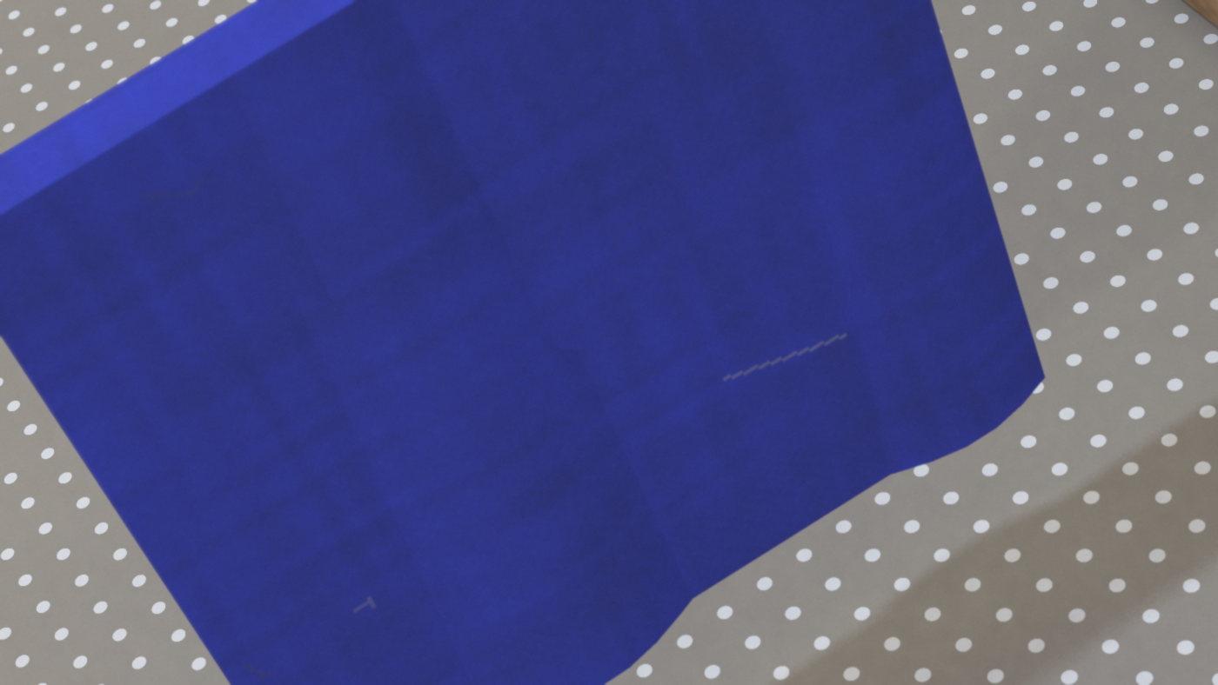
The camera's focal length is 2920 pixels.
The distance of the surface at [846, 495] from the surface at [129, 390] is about 13.0 centimeters.
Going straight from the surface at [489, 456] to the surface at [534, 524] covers 1.7 centimeters.
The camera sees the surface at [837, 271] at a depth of 44.0 centimeters.
